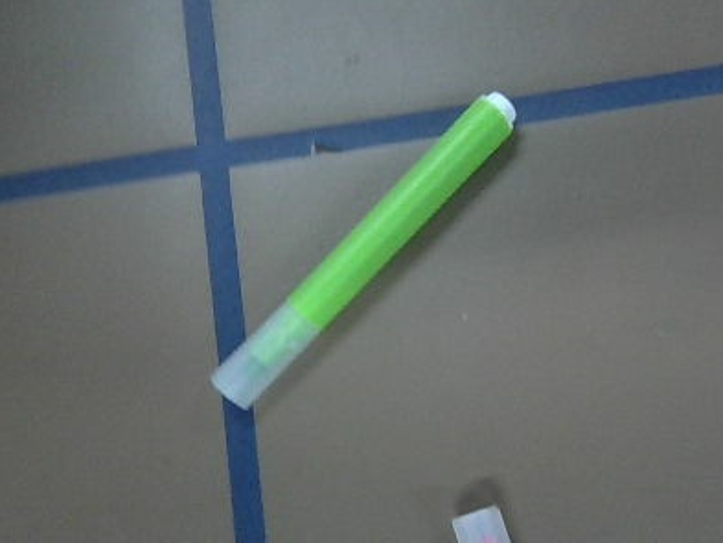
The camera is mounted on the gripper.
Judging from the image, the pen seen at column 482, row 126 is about 0.132 m long.
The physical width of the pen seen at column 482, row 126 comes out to 0.015 m.
